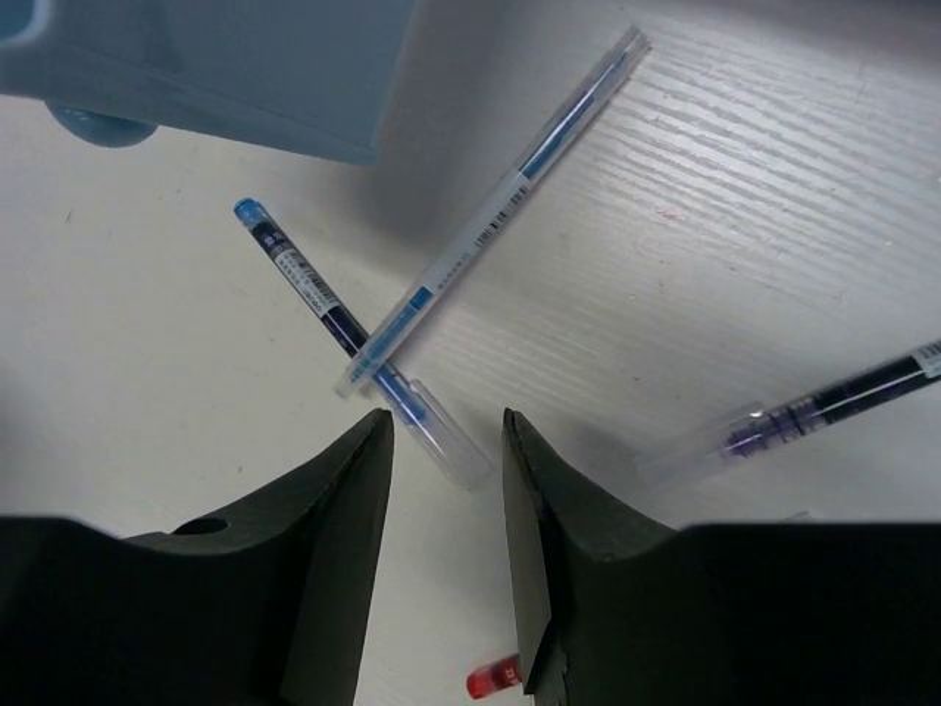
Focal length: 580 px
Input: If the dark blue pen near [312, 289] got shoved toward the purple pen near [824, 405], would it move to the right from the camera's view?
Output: yes
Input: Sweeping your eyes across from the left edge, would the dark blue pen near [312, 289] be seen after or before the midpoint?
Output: before
